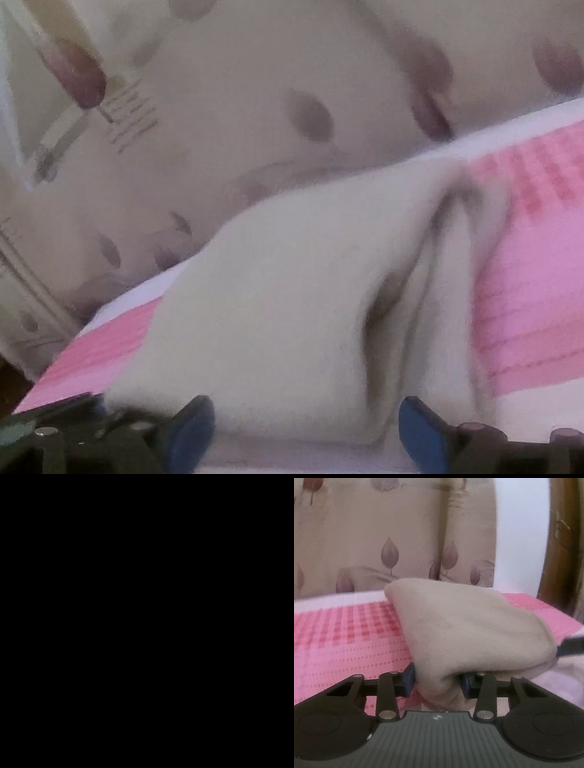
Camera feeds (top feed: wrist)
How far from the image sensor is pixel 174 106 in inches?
22.95

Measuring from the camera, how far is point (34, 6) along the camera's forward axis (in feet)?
1.609

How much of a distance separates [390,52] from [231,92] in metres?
0.212

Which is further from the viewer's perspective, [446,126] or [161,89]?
[161,89]

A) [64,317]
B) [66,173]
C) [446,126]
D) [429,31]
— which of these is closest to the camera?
[429,31]

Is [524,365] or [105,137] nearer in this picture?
[524,365]

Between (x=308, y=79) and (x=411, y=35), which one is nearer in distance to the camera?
(x=411, y=35)

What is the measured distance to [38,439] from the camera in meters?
0.074

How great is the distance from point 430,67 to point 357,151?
0.152 meters

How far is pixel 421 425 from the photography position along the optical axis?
3.91 inches

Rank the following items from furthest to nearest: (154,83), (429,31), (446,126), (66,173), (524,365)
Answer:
(66,173)
(154,83)
(446,126)
(429,31)
(524,365)

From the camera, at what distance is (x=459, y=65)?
39.5 cm

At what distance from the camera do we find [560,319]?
0.530 feet

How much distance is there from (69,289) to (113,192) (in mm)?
296

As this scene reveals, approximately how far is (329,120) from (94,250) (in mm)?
573

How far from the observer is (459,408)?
0.139m

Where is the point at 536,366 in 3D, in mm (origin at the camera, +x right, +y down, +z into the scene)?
(100, 50, 150)

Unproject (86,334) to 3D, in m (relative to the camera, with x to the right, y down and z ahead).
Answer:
(-0.416, 0.186, 0.786)

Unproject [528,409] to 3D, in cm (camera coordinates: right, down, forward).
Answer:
(9.0, 6.2, 13.6)

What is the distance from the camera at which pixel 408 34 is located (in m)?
0.391

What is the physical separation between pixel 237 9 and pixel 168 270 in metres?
0.485

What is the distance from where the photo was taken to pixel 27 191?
0.767 meters

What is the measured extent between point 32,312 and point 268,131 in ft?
2.736
